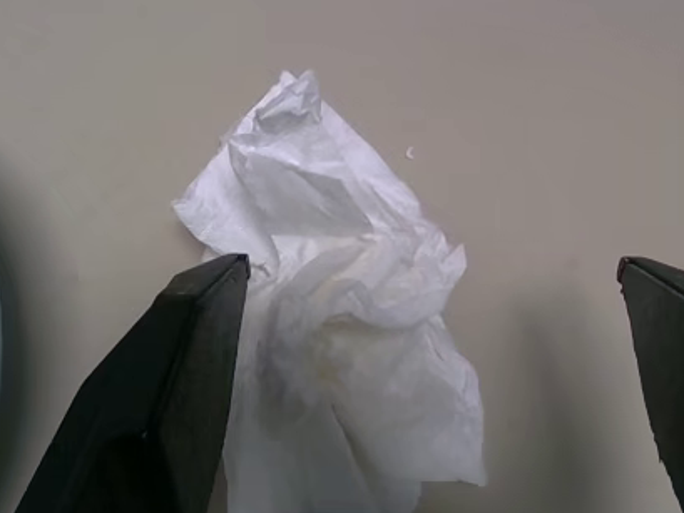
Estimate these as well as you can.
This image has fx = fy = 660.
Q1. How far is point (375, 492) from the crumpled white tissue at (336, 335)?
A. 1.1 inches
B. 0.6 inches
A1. A

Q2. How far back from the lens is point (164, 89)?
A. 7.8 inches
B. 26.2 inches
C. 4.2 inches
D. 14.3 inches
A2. A

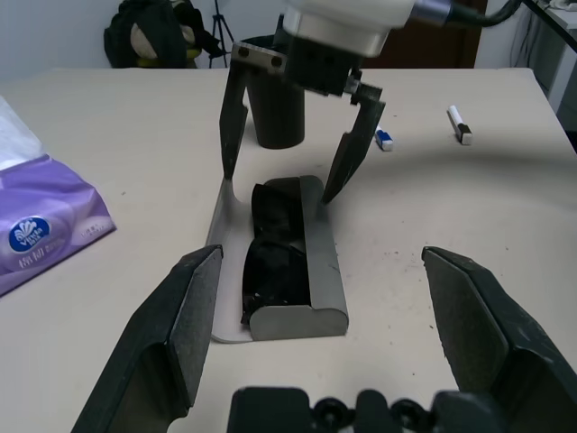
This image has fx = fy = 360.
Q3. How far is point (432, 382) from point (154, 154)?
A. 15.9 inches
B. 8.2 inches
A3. A

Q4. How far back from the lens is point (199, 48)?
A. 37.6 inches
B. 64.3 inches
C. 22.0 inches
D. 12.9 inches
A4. B

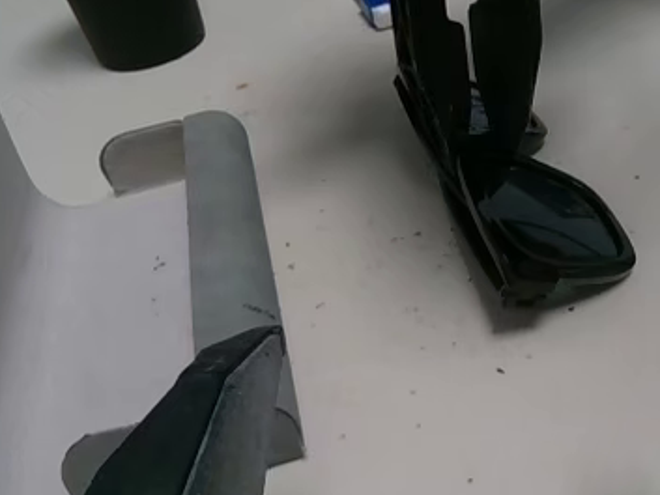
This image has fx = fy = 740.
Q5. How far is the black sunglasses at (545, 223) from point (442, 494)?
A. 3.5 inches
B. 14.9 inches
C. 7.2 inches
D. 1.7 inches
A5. A

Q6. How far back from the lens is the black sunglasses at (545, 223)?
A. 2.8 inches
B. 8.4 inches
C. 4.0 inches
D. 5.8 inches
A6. B

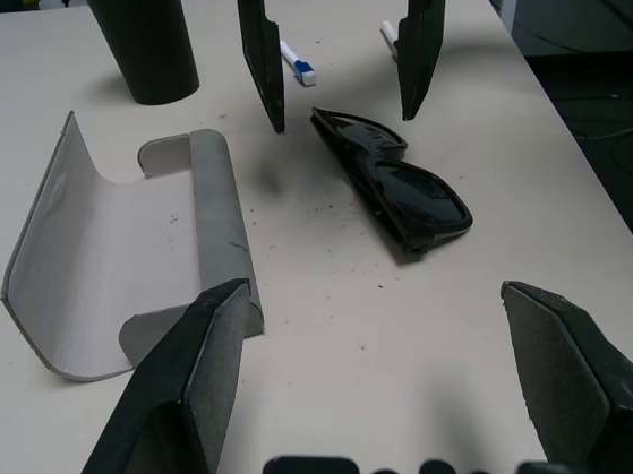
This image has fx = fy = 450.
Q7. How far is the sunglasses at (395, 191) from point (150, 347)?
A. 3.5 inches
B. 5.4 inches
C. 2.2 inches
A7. B

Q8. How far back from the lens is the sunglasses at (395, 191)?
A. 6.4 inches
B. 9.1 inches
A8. B

